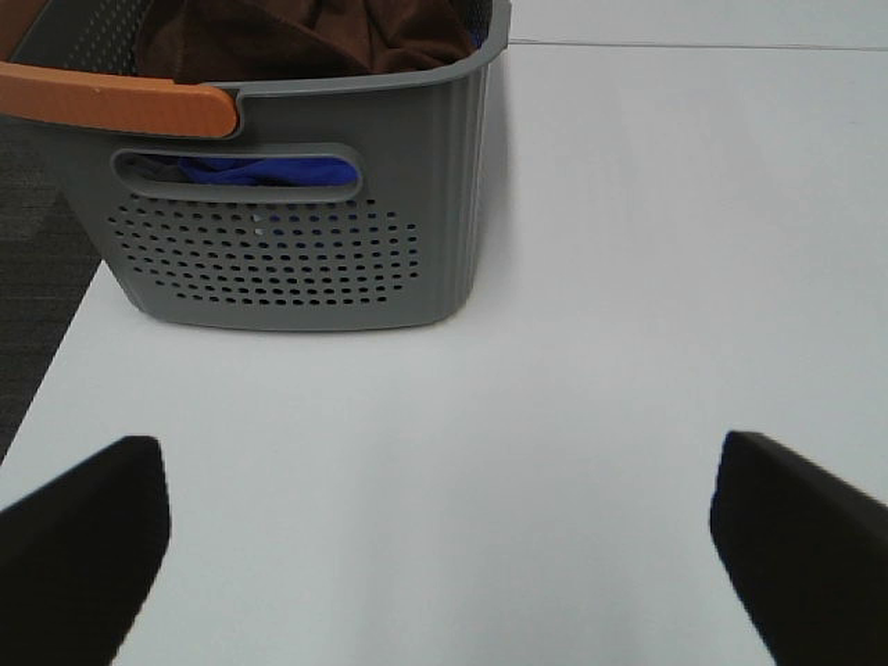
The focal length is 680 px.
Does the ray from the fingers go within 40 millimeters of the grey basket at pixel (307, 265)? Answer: nope
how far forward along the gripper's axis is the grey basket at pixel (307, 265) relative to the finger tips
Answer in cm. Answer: 27.7 centimeters more.
